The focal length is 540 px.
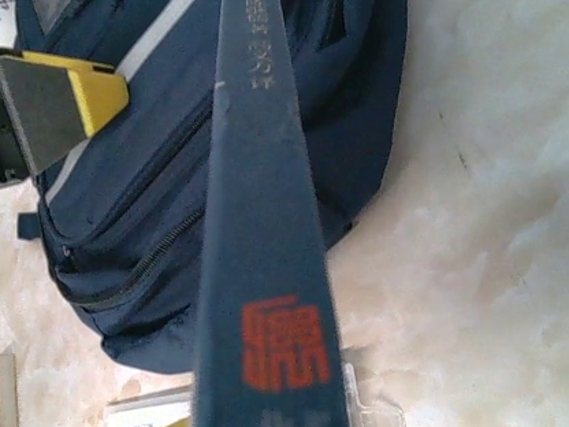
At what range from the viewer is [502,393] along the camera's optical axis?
0.210 metres

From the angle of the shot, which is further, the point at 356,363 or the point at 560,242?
the point at 356,363

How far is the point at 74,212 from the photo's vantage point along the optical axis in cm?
32.9

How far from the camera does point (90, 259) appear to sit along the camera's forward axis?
321 millimetres

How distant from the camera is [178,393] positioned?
0.334 metres

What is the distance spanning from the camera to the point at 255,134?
78 mm

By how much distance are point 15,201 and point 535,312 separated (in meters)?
0.547

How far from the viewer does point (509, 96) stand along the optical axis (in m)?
0.233

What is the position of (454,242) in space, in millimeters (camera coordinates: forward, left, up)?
(236, -73, -13)

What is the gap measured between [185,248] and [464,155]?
0.464ft

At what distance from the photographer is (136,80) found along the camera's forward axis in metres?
0.309

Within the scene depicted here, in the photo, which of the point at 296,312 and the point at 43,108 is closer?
the point at 296,312

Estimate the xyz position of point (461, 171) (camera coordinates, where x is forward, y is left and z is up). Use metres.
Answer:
(0.240, -0.077, 0.018)

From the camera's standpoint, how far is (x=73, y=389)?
1.395 feet

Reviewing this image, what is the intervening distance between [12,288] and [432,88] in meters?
0.475

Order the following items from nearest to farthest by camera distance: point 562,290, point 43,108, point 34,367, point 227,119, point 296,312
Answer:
point 296,312 → point 227,119 → point 562,290 → point 43,108 → point 34,367

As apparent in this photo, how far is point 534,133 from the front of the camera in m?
0.223

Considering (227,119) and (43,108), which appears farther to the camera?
(43,108)

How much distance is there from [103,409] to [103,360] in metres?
0.037

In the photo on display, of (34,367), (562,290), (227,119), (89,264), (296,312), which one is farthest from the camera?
(34,367)

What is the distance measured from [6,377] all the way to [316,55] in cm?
44.9

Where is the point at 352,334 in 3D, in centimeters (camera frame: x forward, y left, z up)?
(26.1, -3.3, -5.9)

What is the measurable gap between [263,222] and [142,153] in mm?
241
